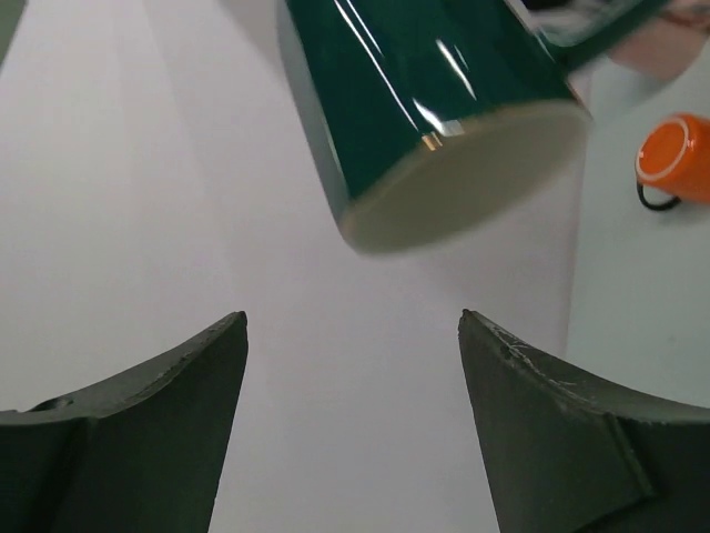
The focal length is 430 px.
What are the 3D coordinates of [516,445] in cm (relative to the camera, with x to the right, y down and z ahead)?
(3.5, 4.0, 9.6)

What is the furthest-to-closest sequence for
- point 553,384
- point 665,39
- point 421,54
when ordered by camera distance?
1. point 665,39
2. point 421,54
3. point 553,384

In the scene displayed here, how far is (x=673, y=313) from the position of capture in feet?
1.686

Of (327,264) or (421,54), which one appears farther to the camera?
(327,264)

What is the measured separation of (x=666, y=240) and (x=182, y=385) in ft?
2.061

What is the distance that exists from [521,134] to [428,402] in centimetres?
55.5

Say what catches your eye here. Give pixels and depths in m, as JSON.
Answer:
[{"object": "orange mug", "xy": [679, 158], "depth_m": 0.454}]

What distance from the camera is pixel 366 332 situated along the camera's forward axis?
0.637 metres

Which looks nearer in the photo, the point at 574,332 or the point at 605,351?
the point at 605,351

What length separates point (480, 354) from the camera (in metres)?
0.123

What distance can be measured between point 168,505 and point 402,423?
58.3 centimetres

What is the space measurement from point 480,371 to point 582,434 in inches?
2.20

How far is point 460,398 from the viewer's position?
0.655 m

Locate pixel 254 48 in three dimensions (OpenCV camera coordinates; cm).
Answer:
(-15.7, -32.8, 65.5)

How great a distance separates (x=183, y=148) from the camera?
0.614 m

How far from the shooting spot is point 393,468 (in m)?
0.621

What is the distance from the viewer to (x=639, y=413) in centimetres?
6.1

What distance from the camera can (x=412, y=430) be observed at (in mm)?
633
